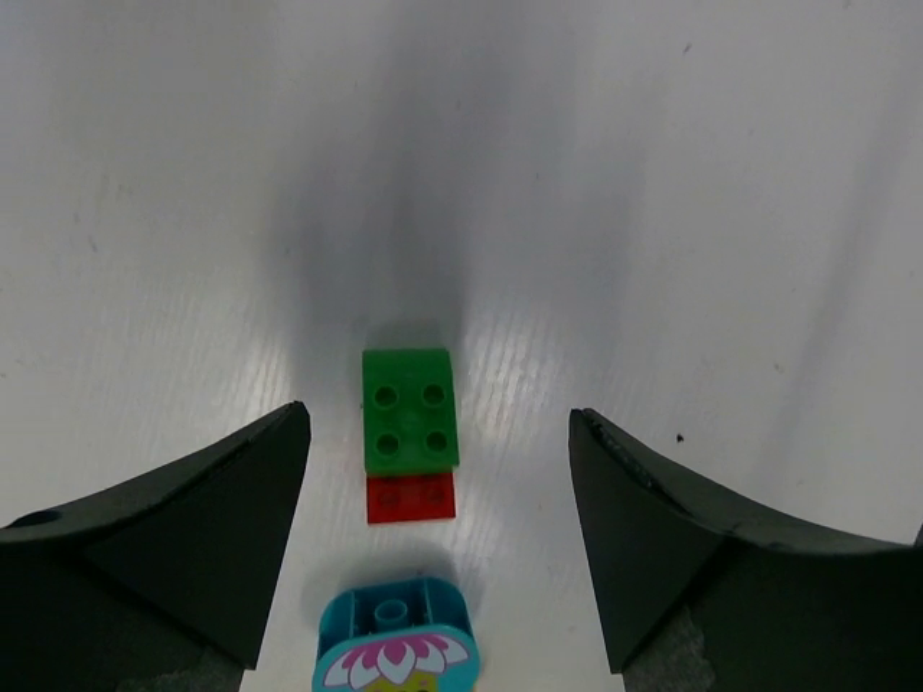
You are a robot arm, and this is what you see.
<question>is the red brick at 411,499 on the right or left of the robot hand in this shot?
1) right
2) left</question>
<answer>2</answer>
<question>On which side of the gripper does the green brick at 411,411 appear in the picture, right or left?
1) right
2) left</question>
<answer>2</answer>
